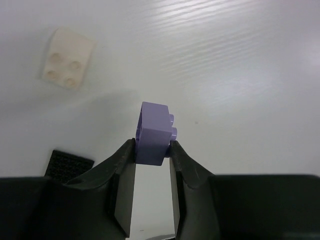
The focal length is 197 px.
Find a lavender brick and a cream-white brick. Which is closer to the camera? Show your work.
Lavender brick: at (154, 127), depth ≈ 12.0 cm
Cream-white brick: at (67, 58), depth ≈ 18.6 cm
Compare the depths: 12.0 < 18.6
Answer: lavender brick
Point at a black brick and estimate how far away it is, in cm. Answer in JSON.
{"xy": [70, 162], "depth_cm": 23.0}
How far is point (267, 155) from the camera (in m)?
0.285
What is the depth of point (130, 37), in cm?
18.9
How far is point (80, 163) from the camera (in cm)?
23.3
